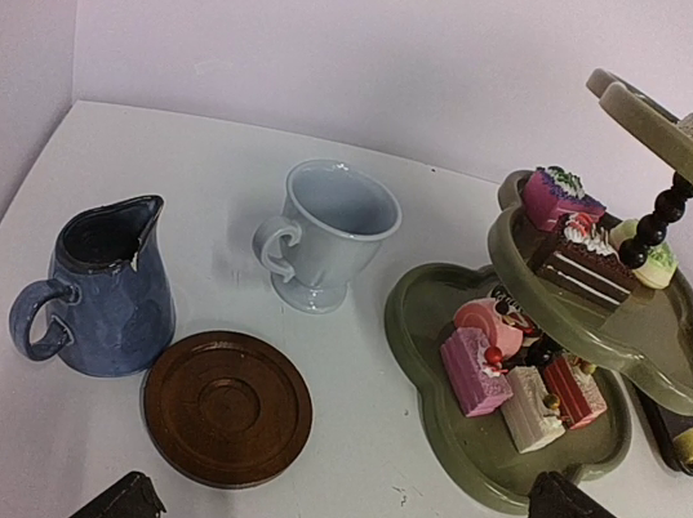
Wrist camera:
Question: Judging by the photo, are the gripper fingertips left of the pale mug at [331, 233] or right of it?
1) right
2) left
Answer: 1

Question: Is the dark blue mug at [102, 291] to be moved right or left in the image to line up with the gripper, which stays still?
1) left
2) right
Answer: 2

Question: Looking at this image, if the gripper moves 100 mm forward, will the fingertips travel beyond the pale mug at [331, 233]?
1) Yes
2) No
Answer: 2

